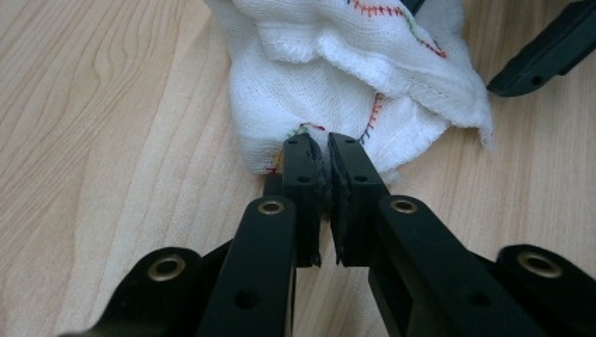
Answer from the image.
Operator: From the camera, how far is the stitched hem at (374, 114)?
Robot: 0.103 metres
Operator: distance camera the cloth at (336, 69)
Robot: 0.099 metres
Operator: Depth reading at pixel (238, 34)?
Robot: 0.102 metres
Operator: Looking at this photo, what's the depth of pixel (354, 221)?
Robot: 0.078 metres
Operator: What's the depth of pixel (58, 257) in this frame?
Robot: 0.113 metres
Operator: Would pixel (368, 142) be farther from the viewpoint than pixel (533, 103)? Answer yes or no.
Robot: no
